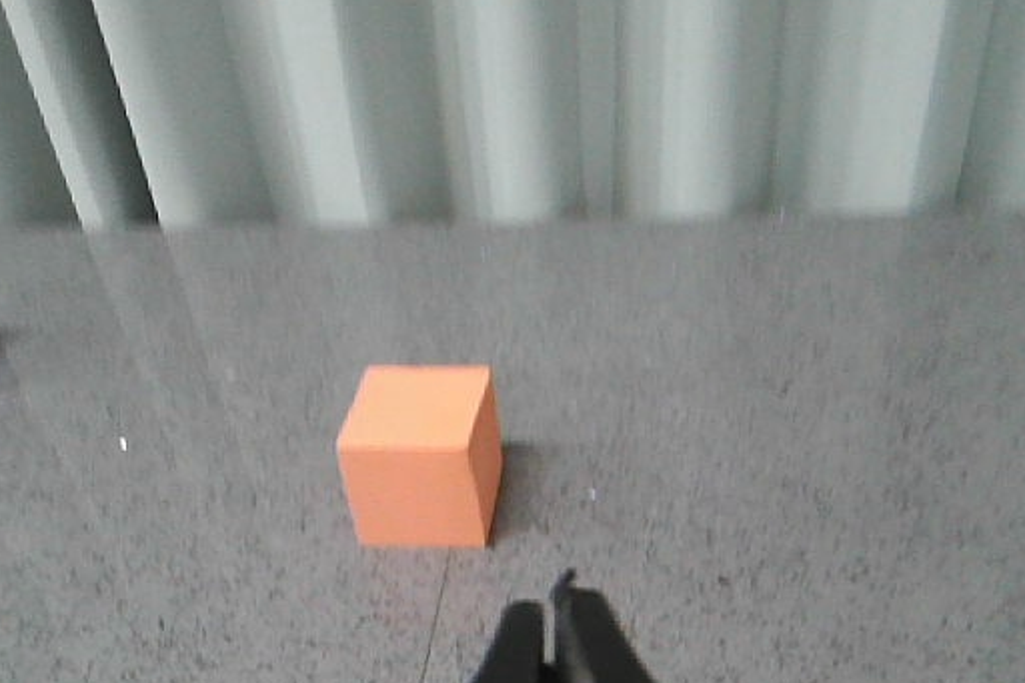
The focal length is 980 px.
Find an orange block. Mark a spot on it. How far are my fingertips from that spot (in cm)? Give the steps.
Where the fingertips would meet: at (563, 670), depth: about 11.7 cm
Orange block: at (417, 443), depth: about 42.5 cm
Ahead = object depth - fingertip depth = 42.5 - 11.7 = 30.8 cm
Right of the fingertips: about -5.5 cm
Down from the fingertips: about -1.3 cm
Total distance = sqrt(ahead^2 + right^2 + down^2) = sqrt(30.8^2 + (-5.5)^2 + (-1.3)^2) = 31.3 cm
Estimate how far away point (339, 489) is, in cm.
49.5
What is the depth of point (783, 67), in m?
0.681
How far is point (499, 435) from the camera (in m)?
0.522
